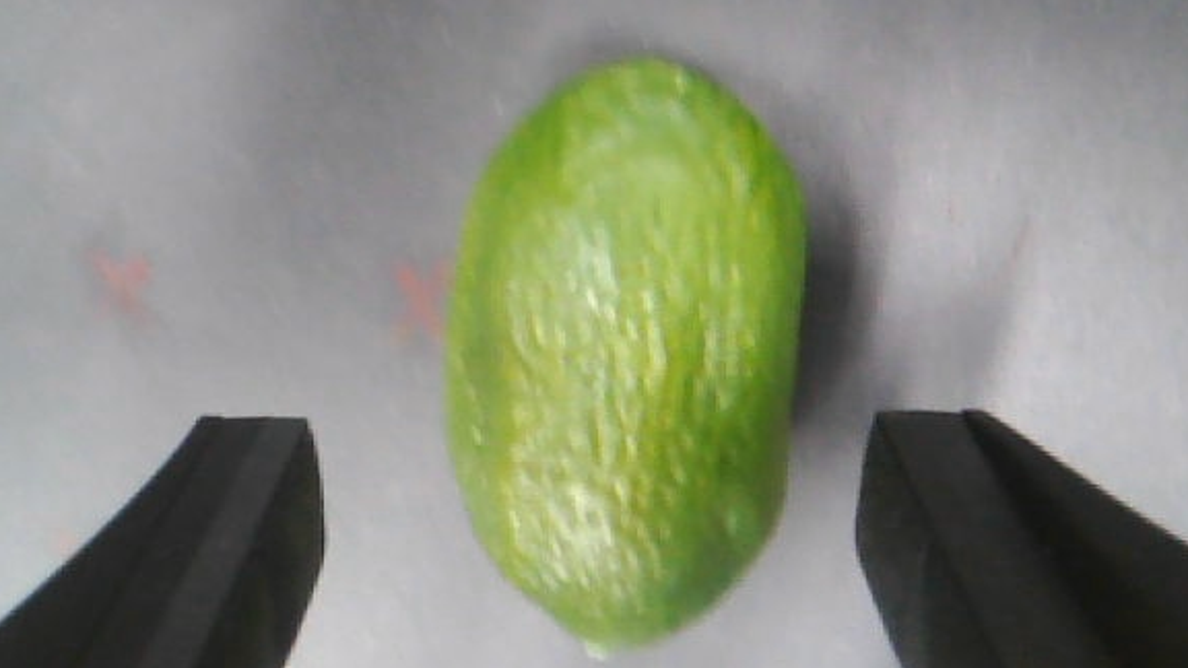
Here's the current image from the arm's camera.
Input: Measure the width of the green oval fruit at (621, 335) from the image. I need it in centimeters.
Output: ~5.0 centimeters
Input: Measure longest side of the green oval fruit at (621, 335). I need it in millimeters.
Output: ~83 millimeters
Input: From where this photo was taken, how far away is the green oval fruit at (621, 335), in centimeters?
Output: ~12.7 centimeters
